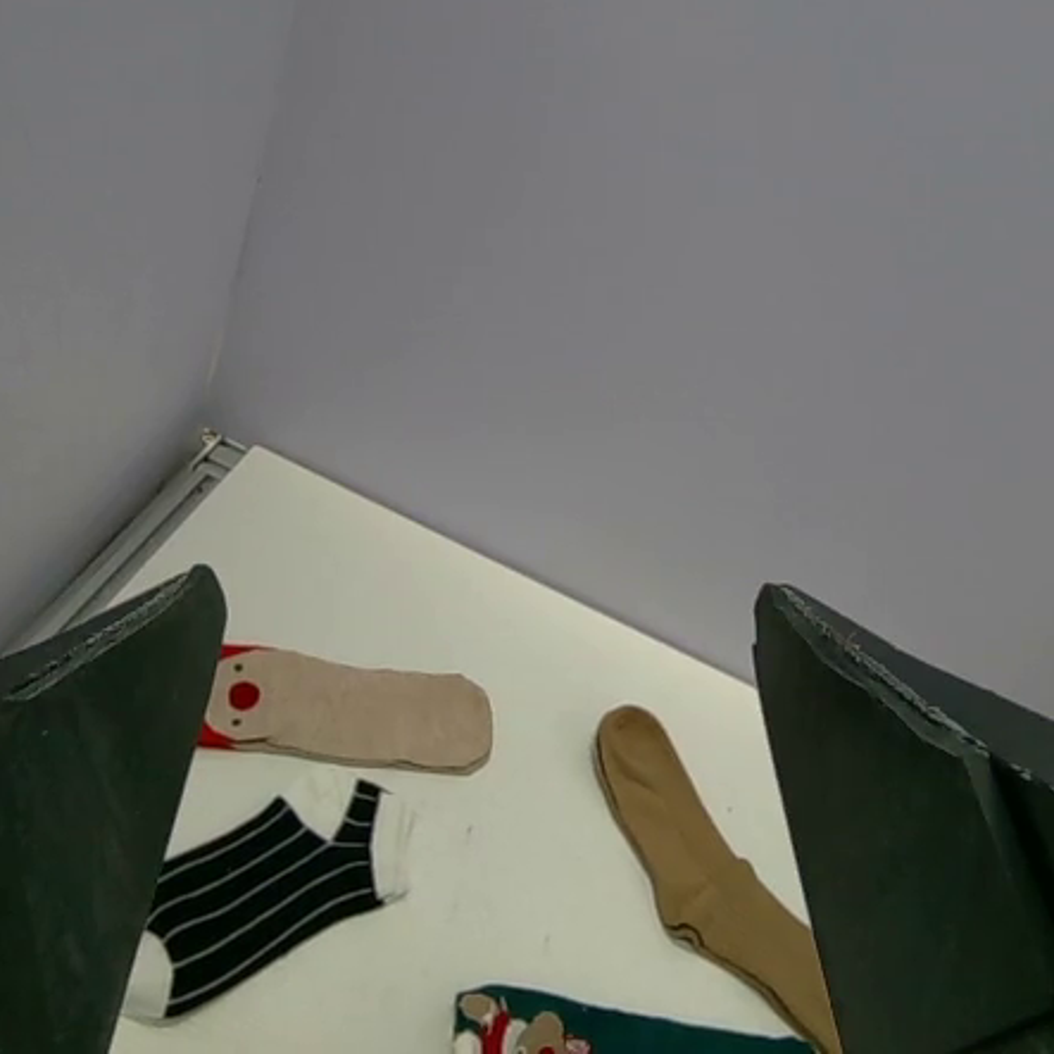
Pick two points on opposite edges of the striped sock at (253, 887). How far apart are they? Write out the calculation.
Real size ≈ 7.7 cm
Endpoints: (225, 836), (288, 950)
Size in the image = sqrt((288 - 225)^2 + (950 - 836)^2) = 130 px
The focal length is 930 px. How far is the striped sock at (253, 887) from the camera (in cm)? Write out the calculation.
Depth = focal length * real size / size in the image = 930 * 7.7 / 130 = 55.1 cm
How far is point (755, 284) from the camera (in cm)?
65.3
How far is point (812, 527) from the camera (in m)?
0.750
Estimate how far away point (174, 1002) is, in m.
0.483
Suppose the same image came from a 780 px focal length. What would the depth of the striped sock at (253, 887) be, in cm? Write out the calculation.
Depth = focal length * real size / size in the image = 780 * 7.7 / 130 = 46.2 cm
